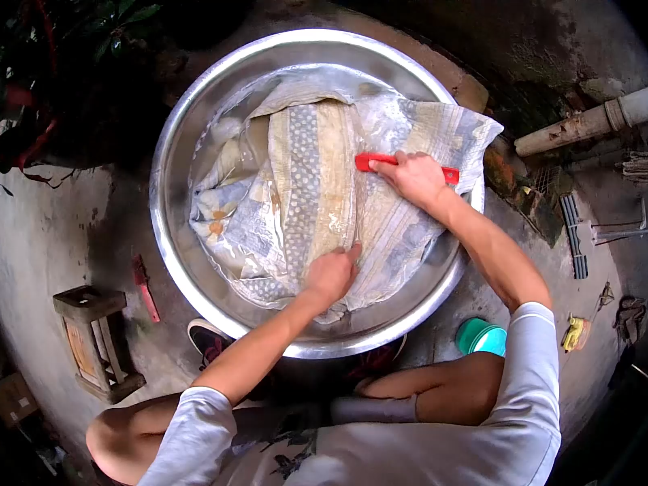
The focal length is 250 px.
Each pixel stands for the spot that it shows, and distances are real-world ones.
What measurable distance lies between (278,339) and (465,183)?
1.394ft

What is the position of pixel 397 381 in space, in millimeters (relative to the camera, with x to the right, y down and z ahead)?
(126, 237, 364)

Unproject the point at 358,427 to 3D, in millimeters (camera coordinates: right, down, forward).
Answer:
(50, 257, 272)

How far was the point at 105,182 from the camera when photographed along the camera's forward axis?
57.2 cm

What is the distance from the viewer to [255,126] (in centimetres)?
47.8

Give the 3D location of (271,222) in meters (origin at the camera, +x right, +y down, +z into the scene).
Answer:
(-0.106, -0.041, 0.490)

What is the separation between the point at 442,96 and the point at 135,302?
97.7 cm

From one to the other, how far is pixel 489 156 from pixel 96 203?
1303mm

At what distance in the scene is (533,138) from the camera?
58.9cm

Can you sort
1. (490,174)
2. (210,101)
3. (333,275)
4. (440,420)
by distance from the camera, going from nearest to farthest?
(440,420)
(333,275)
(210,101)
(490,174)

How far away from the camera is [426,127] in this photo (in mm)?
457

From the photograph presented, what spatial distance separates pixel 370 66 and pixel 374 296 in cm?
54.5

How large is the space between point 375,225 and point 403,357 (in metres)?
0.420

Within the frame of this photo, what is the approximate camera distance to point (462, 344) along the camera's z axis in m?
0.595

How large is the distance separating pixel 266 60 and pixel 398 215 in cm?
44.0

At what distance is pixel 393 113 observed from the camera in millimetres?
476

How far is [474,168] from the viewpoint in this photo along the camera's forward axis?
1.301 ft

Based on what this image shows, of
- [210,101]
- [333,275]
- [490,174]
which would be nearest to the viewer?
[333,275]

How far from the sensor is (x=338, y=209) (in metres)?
0.499

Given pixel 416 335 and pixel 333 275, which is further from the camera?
pixel 416 335

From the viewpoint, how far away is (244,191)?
481mm

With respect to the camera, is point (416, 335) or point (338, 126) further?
point (416, 335)
